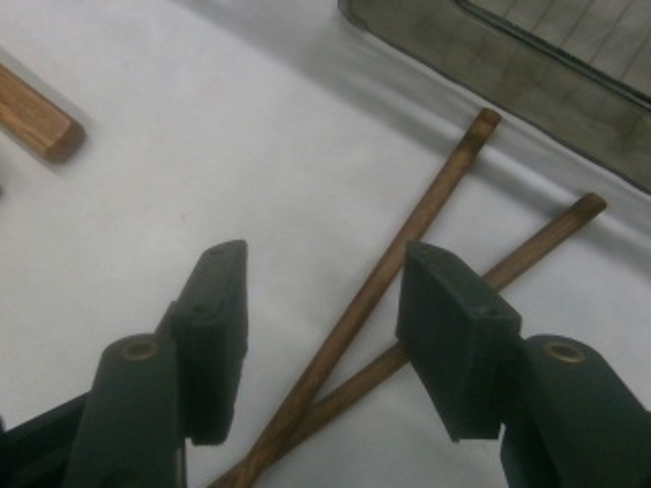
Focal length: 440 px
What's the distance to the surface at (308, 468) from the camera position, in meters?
0.124 meters
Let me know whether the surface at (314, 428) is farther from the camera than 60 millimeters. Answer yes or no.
yes
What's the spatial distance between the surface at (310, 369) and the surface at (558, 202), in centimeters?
9.1 centimeters
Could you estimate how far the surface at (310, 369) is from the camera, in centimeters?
12.7 centimeters
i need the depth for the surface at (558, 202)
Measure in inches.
5.6 inches
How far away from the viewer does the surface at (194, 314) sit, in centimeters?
6.9 centimeters
